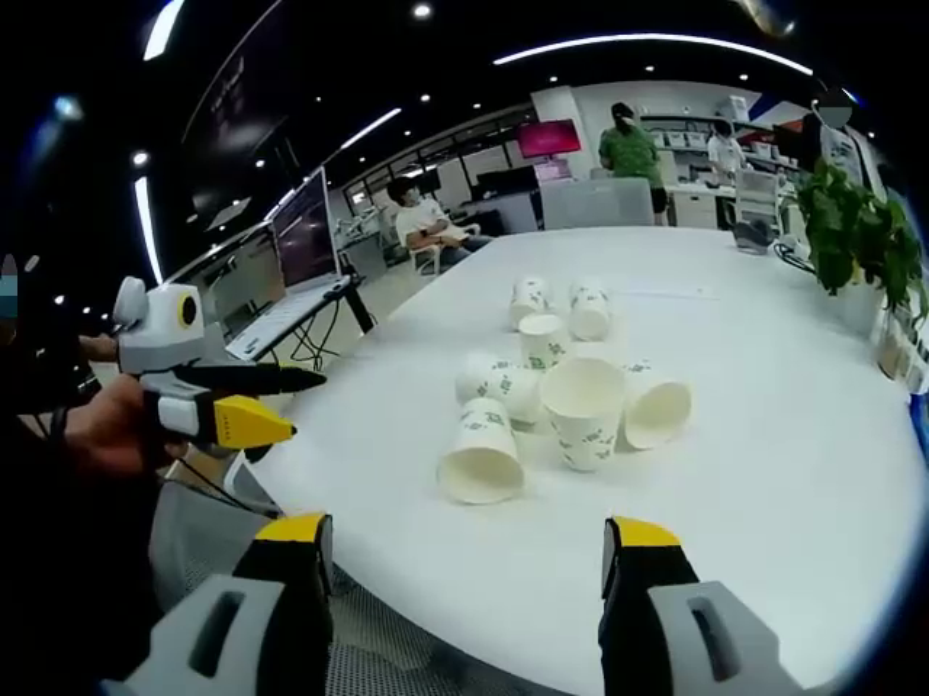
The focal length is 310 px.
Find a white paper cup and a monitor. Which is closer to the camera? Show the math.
White paper cup: pixel (479, 471), depth ≈ 25.8 cm
Monitor: pixel (543, 138), depth ≈ 210.5 cm
Depths: 25.8 < 210.5
Answer: white paper cup
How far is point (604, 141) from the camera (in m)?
1.59
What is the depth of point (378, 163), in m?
4.88
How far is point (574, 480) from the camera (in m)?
0.25
